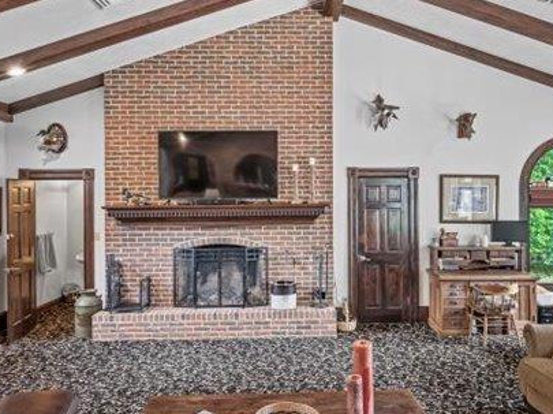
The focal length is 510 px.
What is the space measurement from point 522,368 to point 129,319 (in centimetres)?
454

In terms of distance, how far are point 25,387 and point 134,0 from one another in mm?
3736

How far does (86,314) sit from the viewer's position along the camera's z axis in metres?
6.60

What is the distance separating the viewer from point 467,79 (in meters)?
7.10

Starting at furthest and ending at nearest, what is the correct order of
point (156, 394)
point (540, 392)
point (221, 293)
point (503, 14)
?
point (221, 293) → point (503, 14) → point (156, 394) → point (540, 392)

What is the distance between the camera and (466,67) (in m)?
7.10

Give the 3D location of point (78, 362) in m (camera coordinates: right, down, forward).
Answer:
(-2.10, 1.66, 5.52)

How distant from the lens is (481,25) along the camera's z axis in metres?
6.01

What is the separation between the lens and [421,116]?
7.10 metres

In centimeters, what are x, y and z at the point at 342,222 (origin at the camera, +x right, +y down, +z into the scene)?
(91, 21, 703)

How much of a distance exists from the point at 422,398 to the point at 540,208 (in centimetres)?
419

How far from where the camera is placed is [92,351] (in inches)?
233

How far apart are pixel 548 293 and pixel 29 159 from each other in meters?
7.29

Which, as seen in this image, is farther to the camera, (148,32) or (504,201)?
(504,201)

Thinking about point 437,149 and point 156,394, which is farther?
point 437,149

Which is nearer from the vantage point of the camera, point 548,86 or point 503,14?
point 503,14

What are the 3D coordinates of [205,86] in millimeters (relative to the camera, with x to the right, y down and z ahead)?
(-918, -1566, 6952)

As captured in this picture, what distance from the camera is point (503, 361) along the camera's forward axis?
511 centimetres

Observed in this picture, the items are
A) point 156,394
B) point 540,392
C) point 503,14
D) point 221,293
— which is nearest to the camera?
point 540,392

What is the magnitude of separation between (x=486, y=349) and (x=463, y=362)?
0.63 meters

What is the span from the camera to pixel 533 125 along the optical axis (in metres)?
7.08

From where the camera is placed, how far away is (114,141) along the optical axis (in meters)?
6.96

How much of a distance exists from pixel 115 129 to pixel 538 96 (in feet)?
19.0
